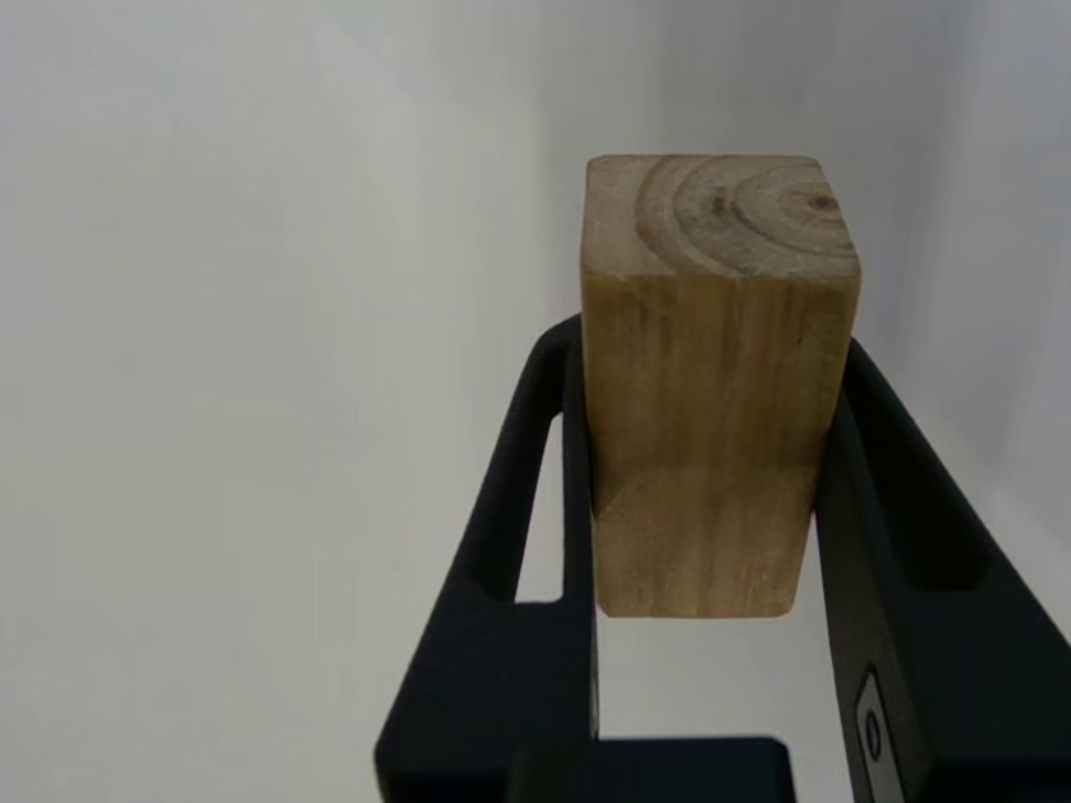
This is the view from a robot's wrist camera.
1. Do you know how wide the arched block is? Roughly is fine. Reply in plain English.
The breadth of the arched block is about 3 centimeters.
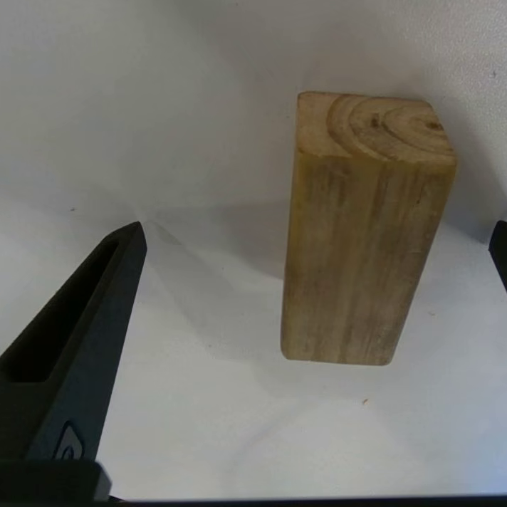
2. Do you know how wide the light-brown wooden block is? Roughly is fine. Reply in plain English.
The breadth of the light-brown wooden block is about 3 centimeters.
